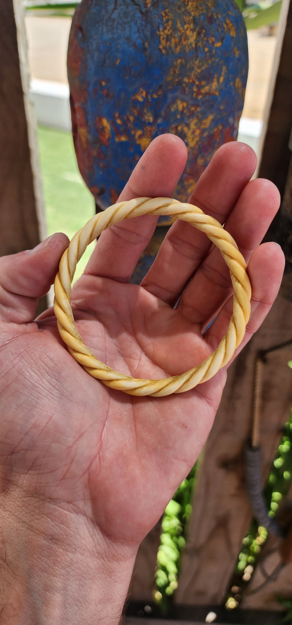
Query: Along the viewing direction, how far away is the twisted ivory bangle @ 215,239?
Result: approx. 22.6 cm
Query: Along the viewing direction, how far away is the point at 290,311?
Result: approx. 28.4 cm
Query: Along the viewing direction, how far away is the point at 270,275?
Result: approx. 22.3 cm
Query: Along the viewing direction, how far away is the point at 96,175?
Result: approx. 22.6 cm
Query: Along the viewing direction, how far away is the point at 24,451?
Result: approx. 21.9 cm
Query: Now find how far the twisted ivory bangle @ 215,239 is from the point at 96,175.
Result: approx. 5.6 cm
